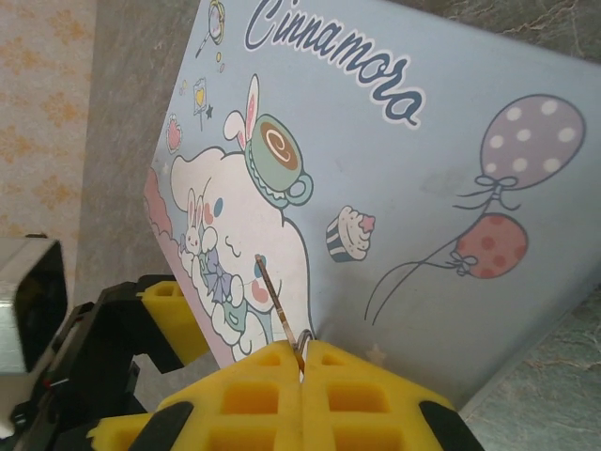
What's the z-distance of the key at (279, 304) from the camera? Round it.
0.11 m.
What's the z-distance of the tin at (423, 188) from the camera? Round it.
0.08 m.
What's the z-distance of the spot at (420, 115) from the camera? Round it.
0.08 m.
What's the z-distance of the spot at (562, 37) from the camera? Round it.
0.13 m.
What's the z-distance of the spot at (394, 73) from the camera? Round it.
0.09 m.
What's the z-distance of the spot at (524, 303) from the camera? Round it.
0.07 m.
